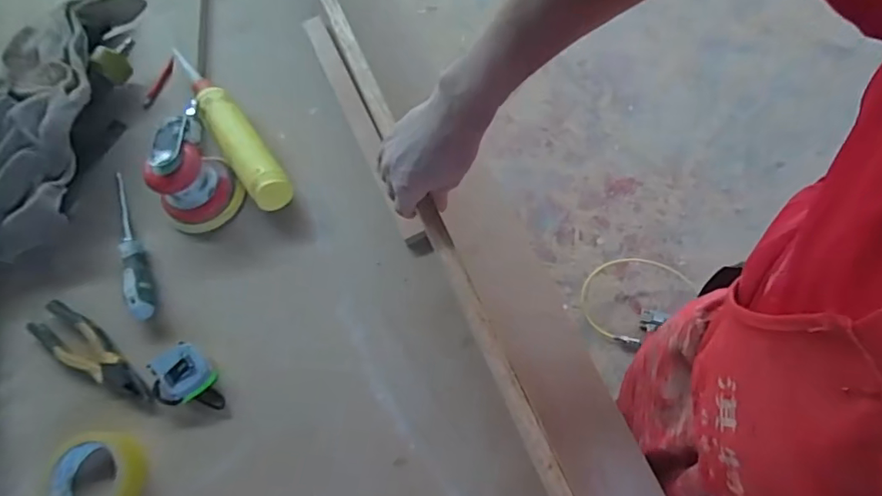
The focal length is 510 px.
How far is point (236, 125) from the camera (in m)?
0.680
